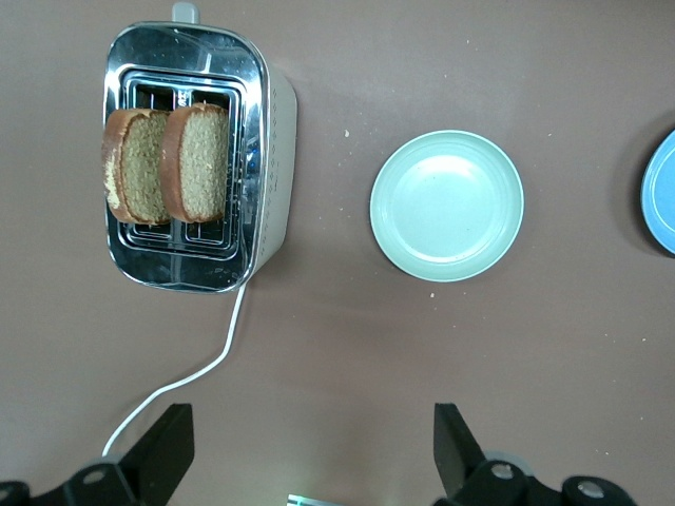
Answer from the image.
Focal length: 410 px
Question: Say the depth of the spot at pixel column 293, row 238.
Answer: 57.6 centimeters

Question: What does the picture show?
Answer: A toaster with two slices of bread sits on a brownish-grey surface beside a pale green plate and a partly visible blue plate, with black robot gripper parts at the bottom edge.

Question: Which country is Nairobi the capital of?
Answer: Kenya

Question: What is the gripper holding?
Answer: Nothing

